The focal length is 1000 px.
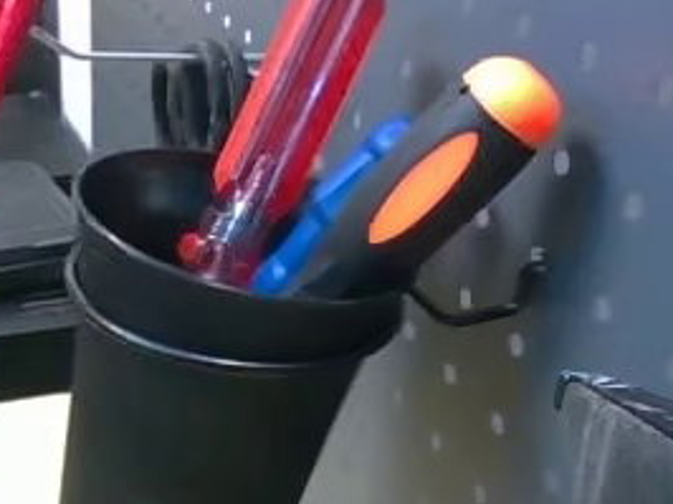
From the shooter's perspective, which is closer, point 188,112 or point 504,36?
point 504,36

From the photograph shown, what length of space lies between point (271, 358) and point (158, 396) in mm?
28

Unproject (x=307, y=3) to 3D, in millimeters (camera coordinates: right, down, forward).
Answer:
(-8, -61, 254)

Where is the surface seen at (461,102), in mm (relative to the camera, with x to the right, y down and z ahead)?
(25, -30, 214)

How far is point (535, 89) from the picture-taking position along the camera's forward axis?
0.694 feet

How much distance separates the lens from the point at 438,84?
0.279 meters

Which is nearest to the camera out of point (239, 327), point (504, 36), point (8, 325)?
point (239, 327)

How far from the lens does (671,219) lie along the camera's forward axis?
20.8 cm

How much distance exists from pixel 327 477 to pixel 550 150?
0.180 metres

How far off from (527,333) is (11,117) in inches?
49.30

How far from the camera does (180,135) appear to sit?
371mm

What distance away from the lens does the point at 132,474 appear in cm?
23.0

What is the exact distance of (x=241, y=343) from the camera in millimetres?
208

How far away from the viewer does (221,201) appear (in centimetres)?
26.2

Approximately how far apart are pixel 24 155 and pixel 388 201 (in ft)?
3.673

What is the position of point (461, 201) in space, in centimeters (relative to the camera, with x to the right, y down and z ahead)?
(2.6, -1.0, 21.7)

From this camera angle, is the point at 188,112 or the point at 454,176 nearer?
the point at 454,176

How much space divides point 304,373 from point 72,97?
1.268 metres

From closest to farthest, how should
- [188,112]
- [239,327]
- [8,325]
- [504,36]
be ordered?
1. [239,327]
2. [504,36]
3. [188,112]
4. [8,325]

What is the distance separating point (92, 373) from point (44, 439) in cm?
43.7

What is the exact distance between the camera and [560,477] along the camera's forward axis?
0.247 meters

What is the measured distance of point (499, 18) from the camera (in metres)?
0.252

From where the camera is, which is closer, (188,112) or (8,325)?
(188,112)
